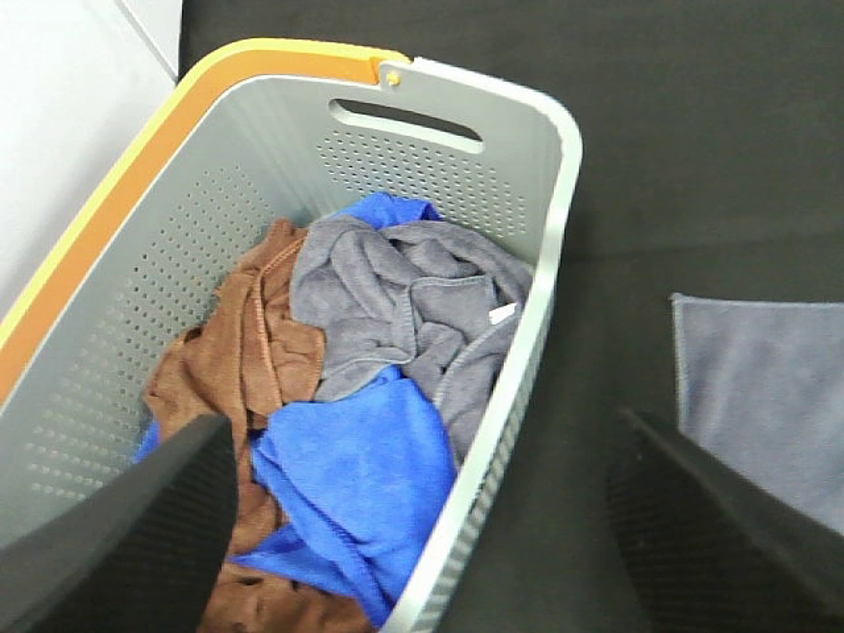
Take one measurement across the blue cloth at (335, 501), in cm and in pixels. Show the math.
Real size ~ 14.4 cm
Opposite edges: (300, 579), (396, 367)
Apparent size = sqrt((396 - 300)**2 + (579 - 367)**2) = 233 px
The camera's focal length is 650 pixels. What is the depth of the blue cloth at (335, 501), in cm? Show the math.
Distance from the camera = focal length * real size / apparent size = 650 * 14.4 / 233 = 40.2 cm
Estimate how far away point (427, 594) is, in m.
0.299
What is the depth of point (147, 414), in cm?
48.2
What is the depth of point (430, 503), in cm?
40.3
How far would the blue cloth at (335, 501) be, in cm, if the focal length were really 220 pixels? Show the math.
Distance from the camera = focal length * real size / apparent size = 220 * 14.4 / 233 = 13.6 cm
